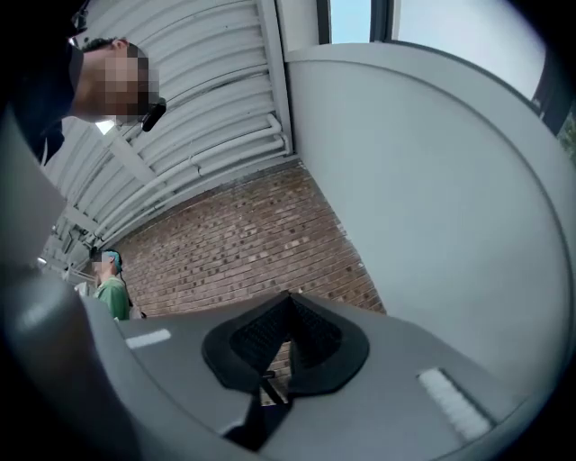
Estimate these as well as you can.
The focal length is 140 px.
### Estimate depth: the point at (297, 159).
Roughly 154.2 centimeters

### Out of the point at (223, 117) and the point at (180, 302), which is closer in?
The point at (180, 302)

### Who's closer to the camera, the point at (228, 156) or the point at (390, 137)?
The point at (390, 137)

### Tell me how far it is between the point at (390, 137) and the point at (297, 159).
Roughly 125.7 centimeters

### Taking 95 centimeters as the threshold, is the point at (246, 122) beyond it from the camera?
Yes

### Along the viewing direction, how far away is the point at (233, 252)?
Roughly 106.6 centimeters

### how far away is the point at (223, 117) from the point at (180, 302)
Roughly 184.4 centimeters

